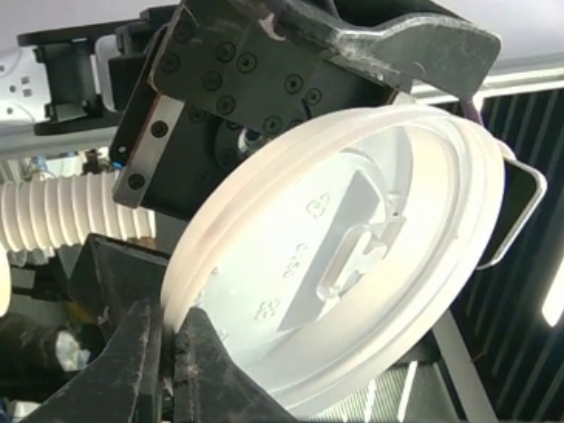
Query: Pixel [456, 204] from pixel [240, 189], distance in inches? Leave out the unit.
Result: 2.4
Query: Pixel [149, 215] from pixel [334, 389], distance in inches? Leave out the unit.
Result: 25.2
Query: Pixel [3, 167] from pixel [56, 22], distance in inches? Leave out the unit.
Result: 8.6
